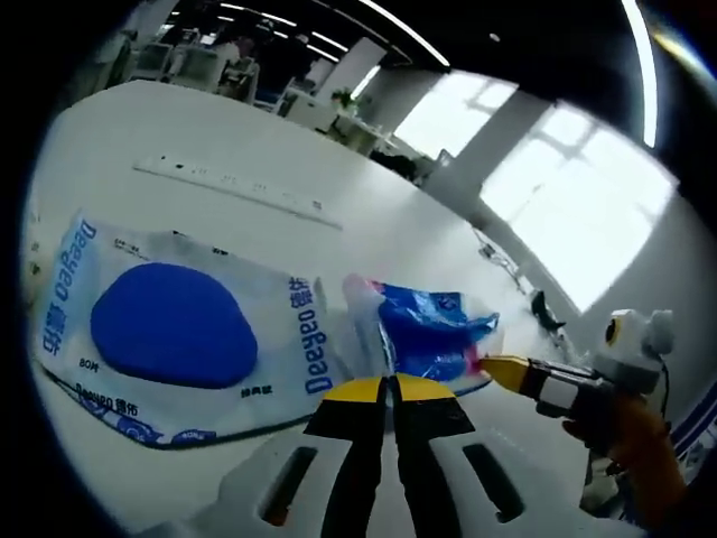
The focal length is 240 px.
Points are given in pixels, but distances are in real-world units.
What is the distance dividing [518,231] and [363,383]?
2.430 meters

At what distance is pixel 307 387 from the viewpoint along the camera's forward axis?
0.121 meters

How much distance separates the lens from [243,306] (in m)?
0.131

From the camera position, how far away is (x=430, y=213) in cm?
72.8

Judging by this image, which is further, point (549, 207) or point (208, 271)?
point (549, 207)

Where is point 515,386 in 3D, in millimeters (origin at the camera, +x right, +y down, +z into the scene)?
(113, 93, 162)

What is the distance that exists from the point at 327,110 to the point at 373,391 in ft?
9.956

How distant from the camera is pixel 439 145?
300.3cm

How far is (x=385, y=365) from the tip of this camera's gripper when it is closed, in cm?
0.8

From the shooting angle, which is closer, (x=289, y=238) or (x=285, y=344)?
(x=285, y=344)

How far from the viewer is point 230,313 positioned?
0.120 metres

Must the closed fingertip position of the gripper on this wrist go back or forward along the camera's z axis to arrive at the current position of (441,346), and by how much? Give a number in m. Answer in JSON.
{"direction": "forward", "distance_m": 0.046}

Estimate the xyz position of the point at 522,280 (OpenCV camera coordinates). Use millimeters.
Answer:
(758, 29, 1126)

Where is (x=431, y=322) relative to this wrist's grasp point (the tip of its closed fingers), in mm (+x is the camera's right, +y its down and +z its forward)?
(39, -17, 42)

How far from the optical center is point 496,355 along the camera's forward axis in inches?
7.64

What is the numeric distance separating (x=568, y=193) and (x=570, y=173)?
23.5 centimetres

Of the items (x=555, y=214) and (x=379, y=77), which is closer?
(x=555, y=214)

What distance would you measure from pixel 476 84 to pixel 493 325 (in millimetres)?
4082

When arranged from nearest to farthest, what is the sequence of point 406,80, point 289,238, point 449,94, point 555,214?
point 289,238, point 555,214, point 449,94, point 406,80

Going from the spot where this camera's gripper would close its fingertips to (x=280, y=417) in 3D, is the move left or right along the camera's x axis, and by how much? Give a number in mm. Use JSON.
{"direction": "left", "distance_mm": 50}

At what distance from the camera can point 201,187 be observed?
18.5cm

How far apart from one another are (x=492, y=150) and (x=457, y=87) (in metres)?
1.697

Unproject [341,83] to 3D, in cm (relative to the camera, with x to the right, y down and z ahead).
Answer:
(-89.9, -421.8, 392.9)

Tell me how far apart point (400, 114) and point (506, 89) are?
7.005 ft

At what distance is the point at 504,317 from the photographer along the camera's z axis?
47.8 cm

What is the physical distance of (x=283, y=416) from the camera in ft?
0.329

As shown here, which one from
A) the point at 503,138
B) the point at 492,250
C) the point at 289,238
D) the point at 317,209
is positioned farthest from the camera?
the point at 503,138
